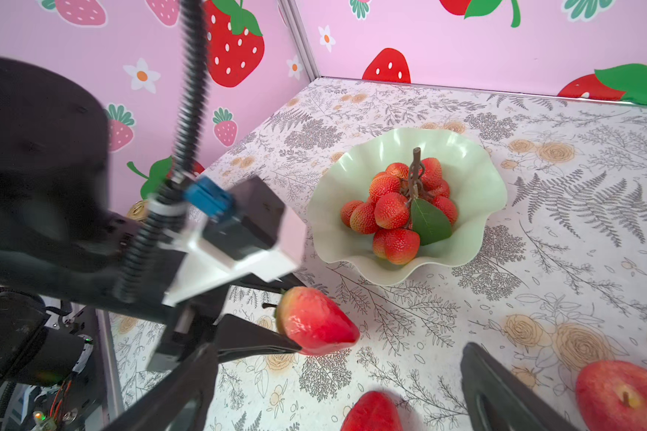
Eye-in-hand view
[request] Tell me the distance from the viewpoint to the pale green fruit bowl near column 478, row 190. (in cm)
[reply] 28.1
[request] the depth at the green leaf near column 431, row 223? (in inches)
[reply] 9.9
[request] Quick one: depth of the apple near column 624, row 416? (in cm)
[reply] 15.8
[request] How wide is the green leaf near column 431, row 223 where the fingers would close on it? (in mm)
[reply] 33
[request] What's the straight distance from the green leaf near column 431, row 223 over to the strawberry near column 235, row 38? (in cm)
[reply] 68.5
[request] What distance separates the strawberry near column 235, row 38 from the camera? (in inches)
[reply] 25.3
